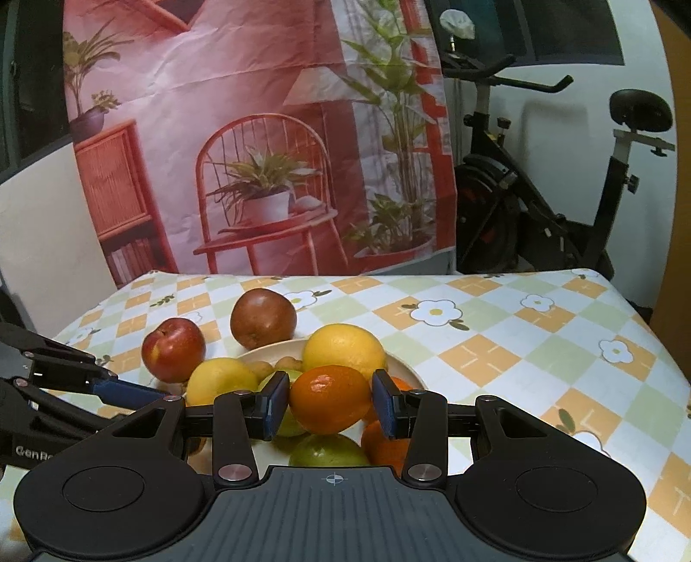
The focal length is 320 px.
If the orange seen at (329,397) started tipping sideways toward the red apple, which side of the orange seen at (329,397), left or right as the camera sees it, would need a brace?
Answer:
Left
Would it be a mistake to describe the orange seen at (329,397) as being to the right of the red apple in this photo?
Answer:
No
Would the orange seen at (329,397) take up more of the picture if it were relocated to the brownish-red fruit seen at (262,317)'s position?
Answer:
No
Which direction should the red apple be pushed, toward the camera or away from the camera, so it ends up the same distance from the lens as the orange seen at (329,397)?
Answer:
Toward the camera
